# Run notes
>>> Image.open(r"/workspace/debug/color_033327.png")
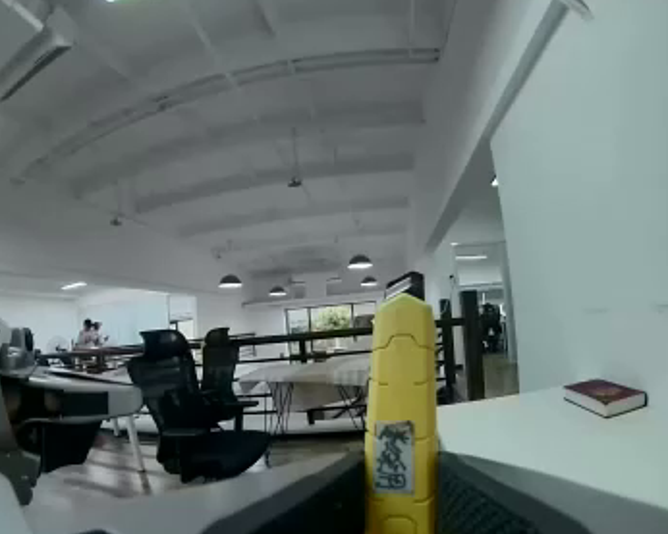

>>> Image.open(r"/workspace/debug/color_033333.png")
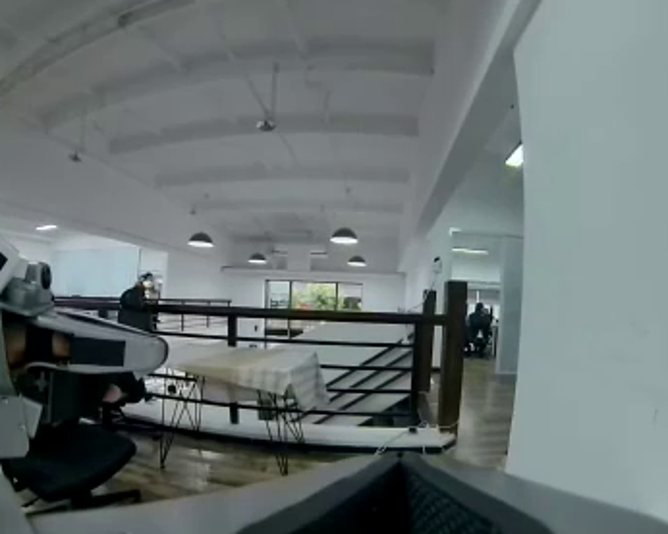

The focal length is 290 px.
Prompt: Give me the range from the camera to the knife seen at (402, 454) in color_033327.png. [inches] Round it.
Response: 4in

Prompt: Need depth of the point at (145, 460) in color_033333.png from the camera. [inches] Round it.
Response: 66in

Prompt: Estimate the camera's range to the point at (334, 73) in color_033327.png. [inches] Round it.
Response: 121in

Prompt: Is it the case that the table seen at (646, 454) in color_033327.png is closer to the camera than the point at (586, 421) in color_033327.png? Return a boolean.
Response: True

